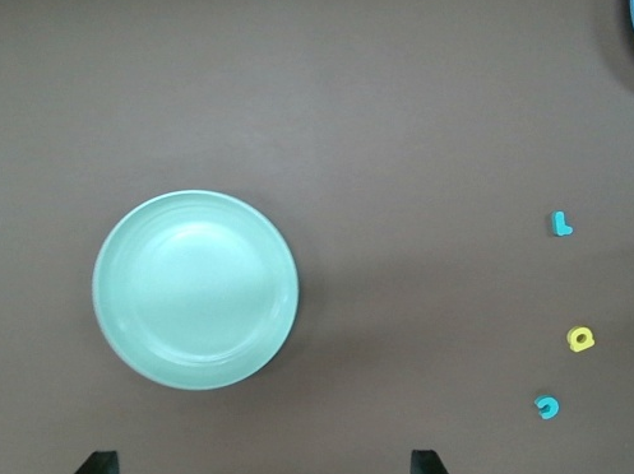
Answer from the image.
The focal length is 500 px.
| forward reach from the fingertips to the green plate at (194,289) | 33.2 centimetres |
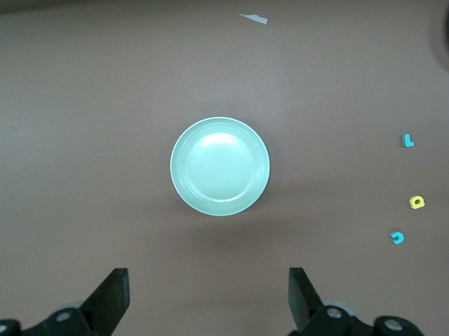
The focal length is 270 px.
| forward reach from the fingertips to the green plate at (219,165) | 39.2 centimetres |
